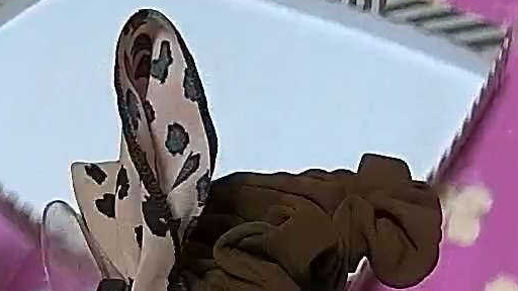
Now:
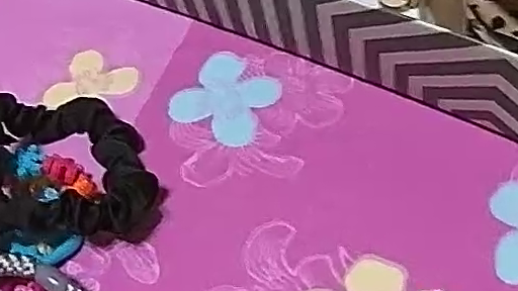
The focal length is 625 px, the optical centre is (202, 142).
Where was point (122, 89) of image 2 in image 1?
out of view
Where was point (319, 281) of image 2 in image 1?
out of view
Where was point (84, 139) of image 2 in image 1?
out of view
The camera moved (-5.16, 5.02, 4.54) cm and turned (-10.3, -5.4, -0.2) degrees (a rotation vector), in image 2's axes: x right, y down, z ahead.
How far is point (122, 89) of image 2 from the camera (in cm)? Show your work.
Match in image 1: out of view, so can't triangulate
Estimated depth ≈ 23.1 cm
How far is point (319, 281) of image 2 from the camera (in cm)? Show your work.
Match in image 1: out of view, so can't triangulate
Estimated depth ≈ 17.0 cm
